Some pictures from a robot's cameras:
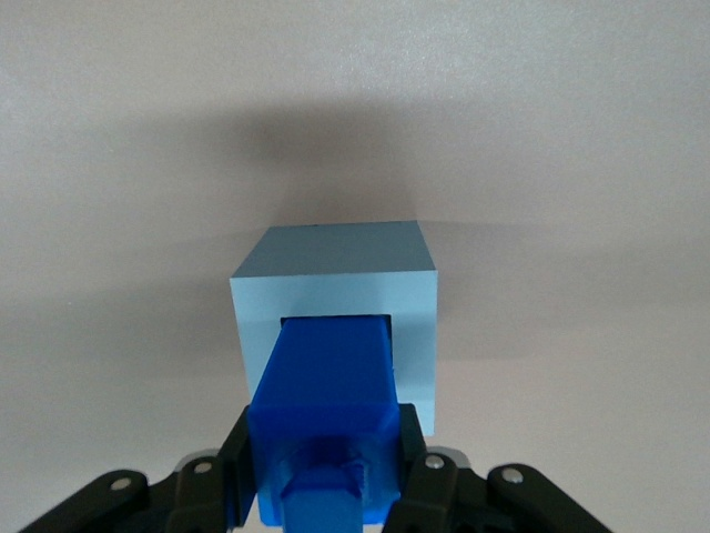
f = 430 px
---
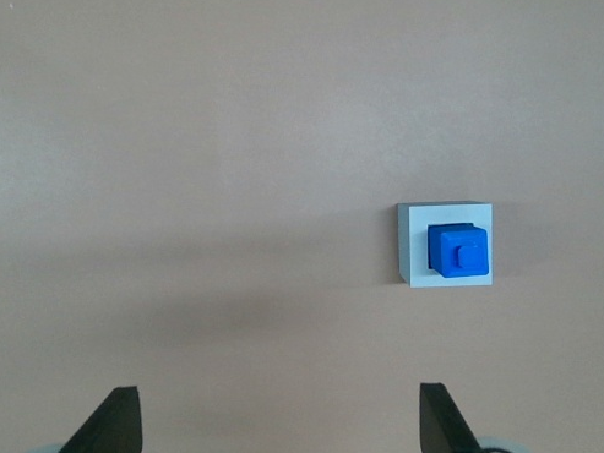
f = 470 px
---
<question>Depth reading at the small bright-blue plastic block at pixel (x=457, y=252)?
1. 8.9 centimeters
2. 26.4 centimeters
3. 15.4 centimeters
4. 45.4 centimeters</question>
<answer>4.</answer>
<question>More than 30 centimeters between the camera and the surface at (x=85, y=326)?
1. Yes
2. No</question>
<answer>1.</answer>
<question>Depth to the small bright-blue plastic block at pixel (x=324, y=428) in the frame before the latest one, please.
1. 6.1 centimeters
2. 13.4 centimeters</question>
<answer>2.</answer>
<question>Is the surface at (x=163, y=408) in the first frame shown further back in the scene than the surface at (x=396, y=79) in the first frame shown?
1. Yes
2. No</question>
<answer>1.</answer>
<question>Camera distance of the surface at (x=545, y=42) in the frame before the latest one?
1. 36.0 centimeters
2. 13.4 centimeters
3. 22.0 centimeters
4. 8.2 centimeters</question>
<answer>3.</answer>
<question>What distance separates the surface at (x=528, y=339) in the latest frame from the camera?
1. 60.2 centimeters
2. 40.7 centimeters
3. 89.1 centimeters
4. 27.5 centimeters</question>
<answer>1.</answer>
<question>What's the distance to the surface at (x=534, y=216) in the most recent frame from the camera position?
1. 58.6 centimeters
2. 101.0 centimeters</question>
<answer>1.</answer>
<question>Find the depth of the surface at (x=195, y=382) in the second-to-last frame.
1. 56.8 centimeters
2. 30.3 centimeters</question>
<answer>2.</answer>
